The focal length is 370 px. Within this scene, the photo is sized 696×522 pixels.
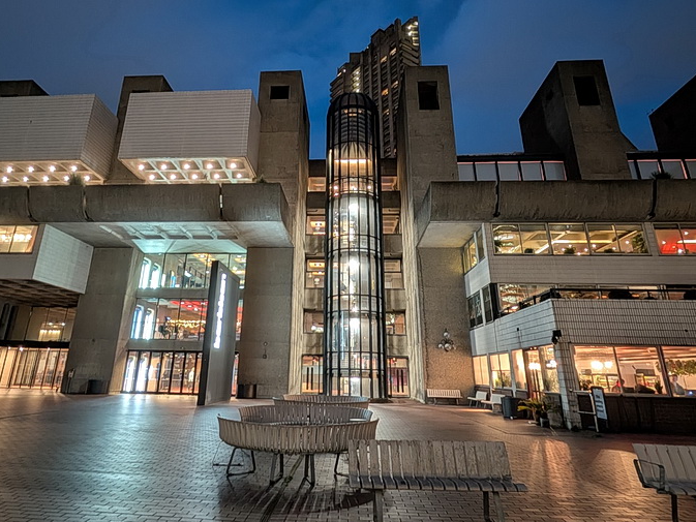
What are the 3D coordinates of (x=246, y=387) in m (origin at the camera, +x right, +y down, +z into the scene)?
(-6.03, 7.49, 21.98)

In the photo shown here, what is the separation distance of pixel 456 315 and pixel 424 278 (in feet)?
9.46

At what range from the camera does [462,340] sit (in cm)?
2172

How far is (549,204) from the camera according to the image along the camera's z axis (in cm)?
1872

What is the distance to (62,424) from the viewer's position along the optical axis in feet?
34.7

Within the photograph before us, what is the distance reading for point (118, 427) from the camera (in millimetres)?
10325

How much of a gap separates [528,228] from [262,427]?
713 inches

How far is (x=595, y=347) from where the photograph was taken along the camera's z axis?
12943 millimetres

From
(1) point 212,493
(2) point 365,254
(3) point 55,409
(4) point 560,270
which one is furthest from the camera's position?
(2) point 365,254

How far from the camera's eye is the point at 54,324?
28.6 meters

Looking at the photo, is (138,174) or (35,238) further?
(138,174)

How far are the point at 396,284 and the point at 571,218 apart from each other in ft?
40.8

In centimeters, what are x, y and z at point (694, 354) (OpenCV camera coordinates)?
(1174, 315, 1276)

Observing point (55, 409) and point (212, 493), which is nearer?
point (212, 493)

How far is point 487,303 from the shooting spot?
757 inches

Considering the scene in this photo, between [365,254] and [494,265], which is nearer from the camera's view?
[494,265]

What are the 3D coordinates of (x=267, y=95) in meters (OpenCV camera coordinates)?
(-6.07, -12.44, 27.82)

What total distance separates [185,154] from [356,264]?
13.4 metres

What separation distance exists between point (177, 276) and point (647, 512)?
2691cm

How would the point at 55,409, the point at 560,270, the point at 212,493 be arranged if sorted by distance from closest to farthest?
the point at 212,493 < the point at 55,409 < the point at 560,270

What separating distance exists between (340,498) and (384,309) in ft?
61.8

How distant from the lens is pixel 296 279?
81.6 ft

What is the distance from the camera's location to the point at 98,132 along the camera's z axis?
25.5m
